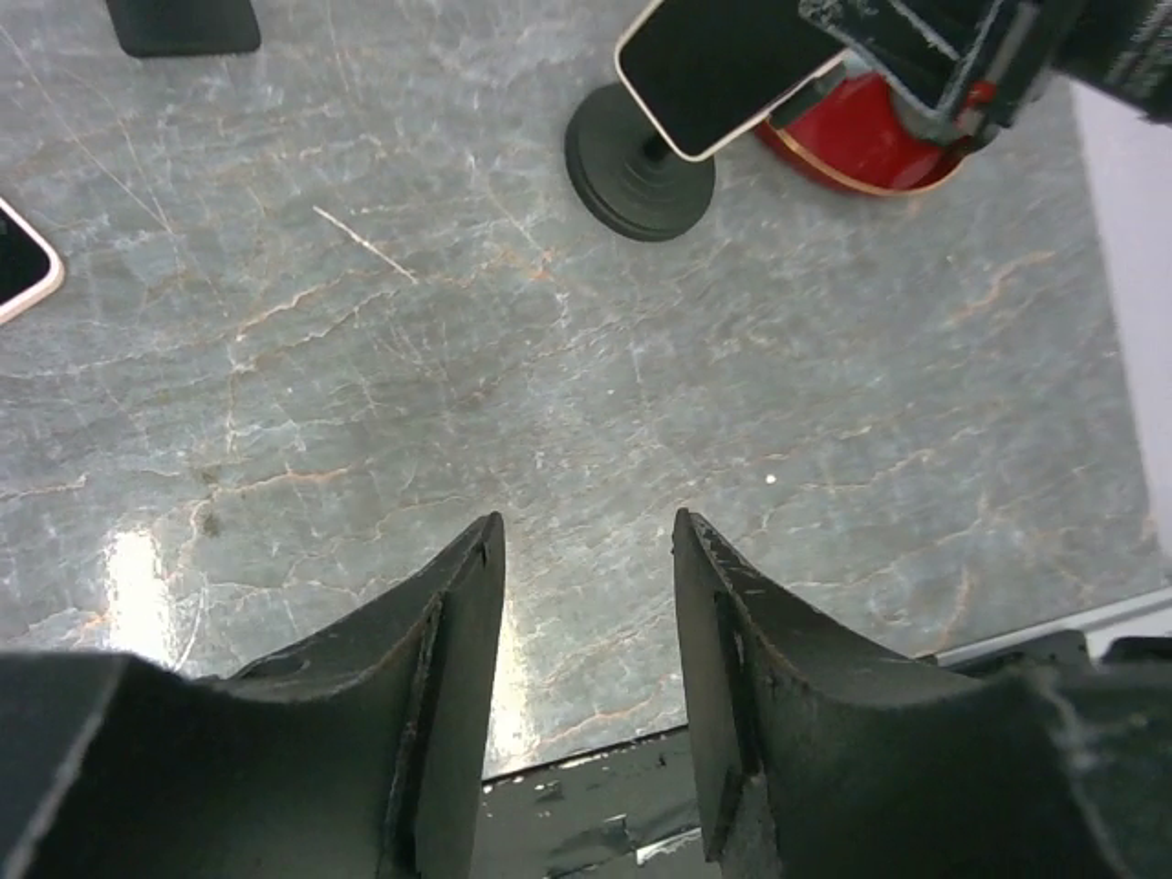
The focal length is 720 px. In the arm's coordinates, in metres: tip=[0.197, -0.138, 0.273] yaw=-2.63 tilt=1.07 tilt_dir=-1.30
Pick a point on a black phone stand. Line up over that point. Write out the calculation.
Black phone stand: pixel (156, 28)
Going straight down, the gripper lands at: (398, 540)
Gap right in the picture ≈ -0.137 m
Gap up in the picture ≈ 0.269 m
Picture right, in the arm's axes = (cos(yaw), sin(yaw)) = (cos(-2.63), sin(-2.63)) = (-0.872, -0.490)
Picture up, in the arm's axes = (-sin(yaw), cos(yaw)) = (0.490, -0.872)
Move = gap right × picture right + gap up × picture up = -0.137 × (-0.872, -0.490) + 0.269 × (0.490, -0.872) = (0.251, -0.167) m
Goal = tip + move = (0.197, -0.138) + (0.251, -0.167) = (0.448, -0.305) m
Length of the move = √(0.251² + (-0.167)²) = 0.301 m
Lined up before the move (within 0.02 m)? 0.301 ≥ 0.02, so no
